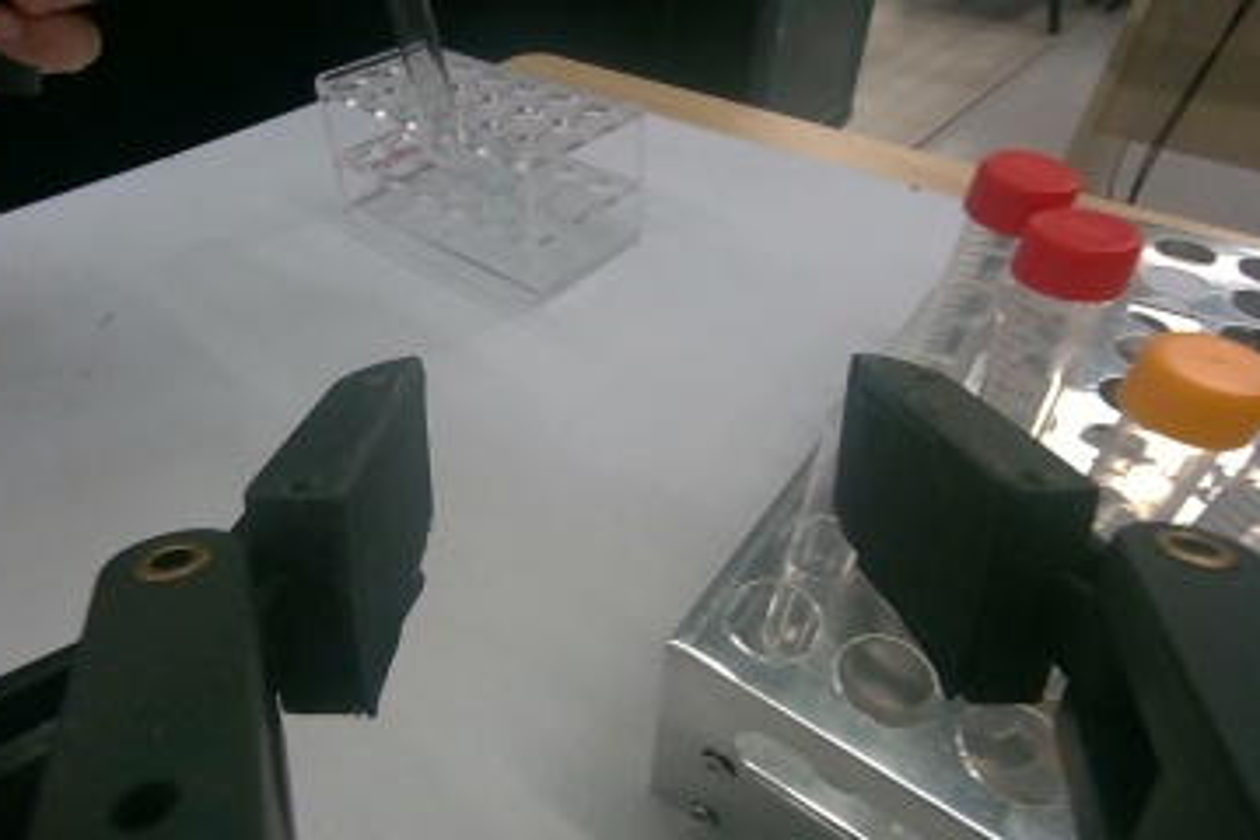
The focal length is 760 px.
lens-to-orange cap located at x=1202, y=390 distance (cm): 12.3
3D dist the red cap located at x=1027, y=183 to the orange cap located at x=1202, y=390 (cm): 5.8
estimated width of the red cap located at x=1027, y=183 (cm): 1.7
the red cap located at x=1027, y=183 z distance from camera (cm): 15.9
